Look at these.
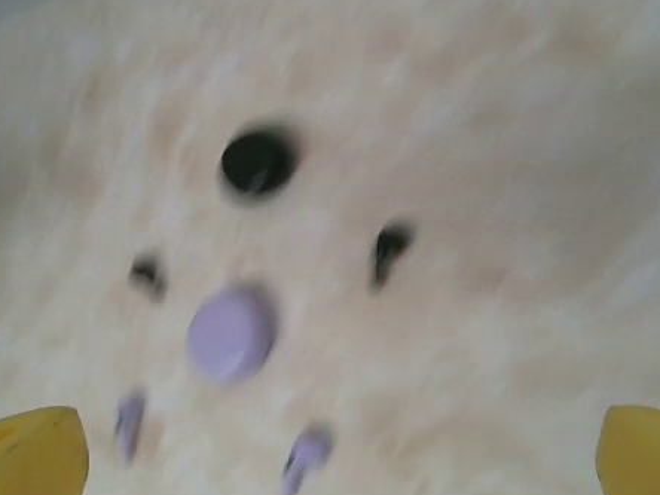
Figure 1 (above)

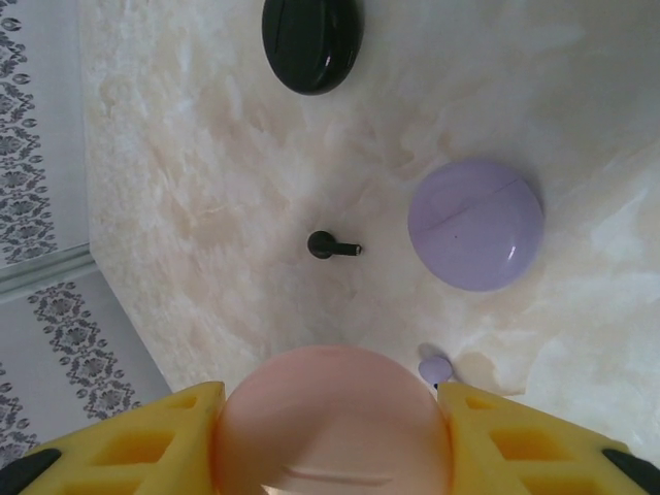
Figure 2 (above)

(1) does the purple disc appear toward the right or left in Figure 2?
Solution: right
